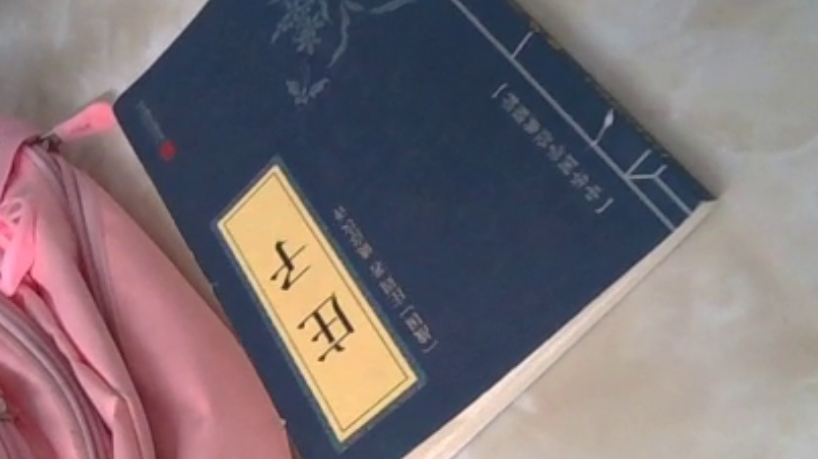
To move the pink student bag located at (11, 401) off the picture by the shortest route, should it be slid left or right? left
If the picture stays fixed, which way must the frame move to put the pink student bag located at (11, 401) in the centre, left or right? left
